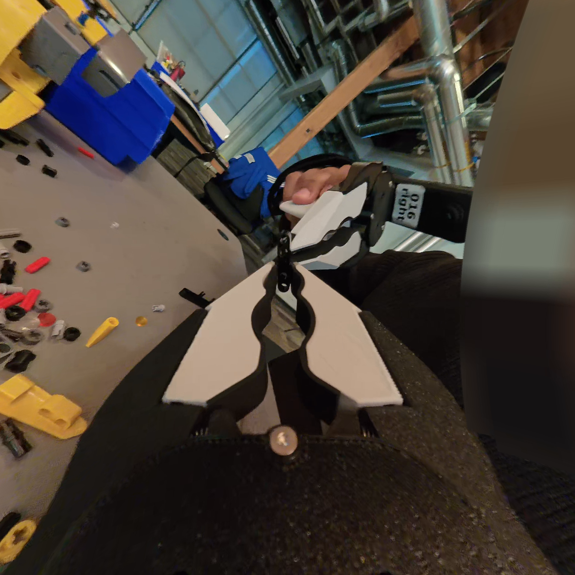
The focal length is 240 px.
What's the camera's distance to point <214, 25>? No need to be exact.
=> 478 centimetres
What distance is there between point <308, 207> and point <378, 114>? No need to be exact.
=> 423 centimetres
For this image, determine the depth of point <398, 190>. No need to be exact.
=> 24 centimetres
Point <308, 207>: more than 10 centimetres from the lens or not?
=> yes
